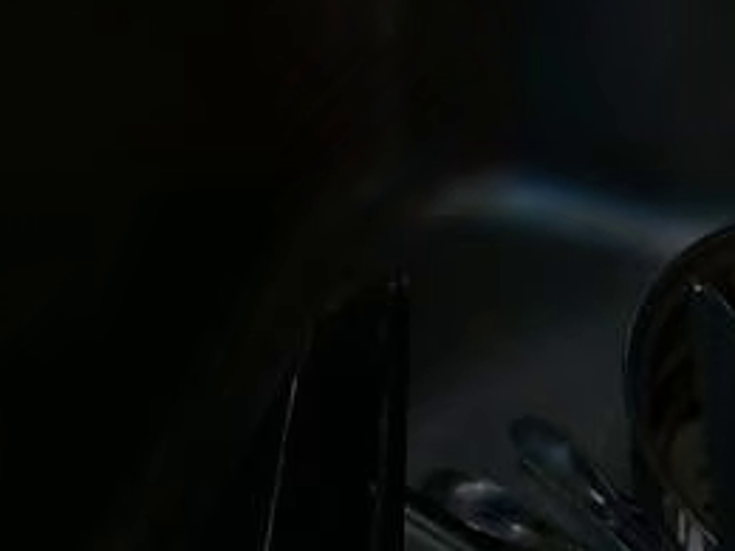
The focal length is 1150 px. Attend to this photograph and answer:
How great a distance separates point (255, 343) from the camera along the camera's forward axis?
405 mm

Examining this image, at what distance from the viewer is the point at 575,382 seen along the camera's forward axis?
0.410 metres

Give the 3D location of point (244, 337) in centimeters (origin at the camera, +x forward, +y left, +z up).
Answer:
(40.2, 4.3, -2.0)

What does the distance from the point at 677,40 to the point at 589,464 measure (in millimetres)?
152

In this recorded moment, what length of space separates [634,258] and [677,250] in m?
0.017

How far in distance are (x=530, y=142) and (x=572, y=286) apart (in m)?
0.059

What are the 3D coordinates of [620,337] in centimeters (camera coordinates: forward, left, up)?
(41.9, -9.4, -2.2)

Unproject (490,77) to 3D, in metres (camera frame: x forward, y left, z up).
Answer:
(0.419, -0.046, 0.075)

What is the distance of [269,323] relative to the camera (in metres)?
0.410

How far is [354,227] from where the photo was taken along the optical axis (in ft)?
1.428

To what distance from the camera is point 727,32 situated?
385mm

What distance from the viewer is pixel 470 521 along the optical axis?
1.240 ft

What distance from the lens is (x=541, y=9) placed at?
1.308 ft

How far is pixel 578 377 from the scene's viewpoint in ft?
1.349

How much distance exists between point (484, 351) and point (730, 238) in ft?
0.333

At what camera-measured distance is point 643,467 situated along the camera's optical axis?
347 millimetres

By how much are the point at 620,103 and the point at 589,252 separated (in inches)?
2.40

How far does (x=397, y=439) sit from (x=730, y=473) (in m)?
0.030
